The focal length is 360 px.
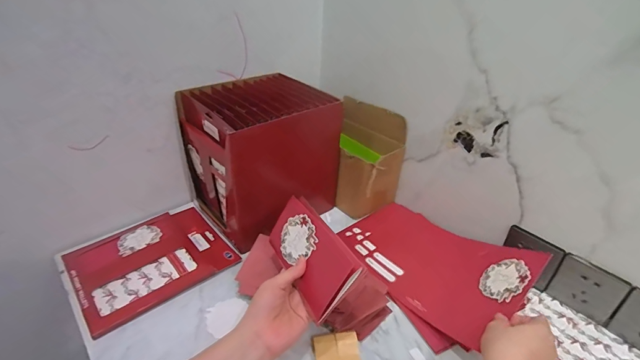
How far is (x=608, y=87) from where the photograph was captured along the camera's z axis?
0.451 meters

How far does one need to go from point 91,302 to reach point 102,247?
11.9 cm

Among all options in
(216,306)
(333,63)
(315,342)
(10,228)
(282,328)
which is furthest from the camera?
(333,63)

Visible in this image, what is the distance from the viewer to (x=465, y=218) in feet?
2.190

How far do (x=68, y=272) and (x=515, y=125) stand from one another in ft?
2.438

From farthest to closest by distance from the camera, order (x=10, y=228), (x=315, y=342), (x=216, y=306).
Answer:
1. (x=10, y=228)
2. (x=216, y=306)
3. (x=315, y=342)

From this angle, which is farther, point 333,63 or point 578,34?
point 333,63

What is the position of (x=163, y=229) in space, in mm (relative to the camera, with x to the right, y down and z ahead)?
(-293, 93, 667)

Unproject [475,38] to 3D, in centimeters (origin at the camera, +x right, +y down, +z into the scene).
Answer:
(24.0, -21.9, 54.9)

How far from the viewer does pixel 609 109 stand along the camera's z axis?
0.461 meters

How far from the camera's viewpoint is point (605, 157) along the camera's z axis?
484mm

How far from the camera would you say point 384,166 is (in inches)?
26.42

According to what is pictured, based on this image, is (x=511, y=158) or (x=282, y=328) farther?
(x=511, y=158)

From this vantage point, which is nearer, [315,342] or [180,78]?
[315,342]

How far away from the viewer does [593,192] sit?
508mm

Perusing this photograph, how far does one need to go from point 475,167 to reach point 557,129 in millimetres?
141

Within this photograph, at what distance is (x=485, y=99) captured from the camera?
22.45 inches

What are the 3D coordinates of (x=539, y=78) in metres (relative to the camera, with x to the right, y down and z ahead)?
(0.315, -0.146, 0.511)

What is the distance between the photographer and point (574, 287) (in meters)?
0.552

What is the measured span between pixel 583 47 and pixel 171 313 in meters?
0.677

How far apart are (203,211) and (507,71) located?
0.593 m

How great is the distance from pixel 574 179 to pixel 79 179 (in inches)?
31.60

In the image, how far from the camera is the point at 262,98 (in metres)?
0.668
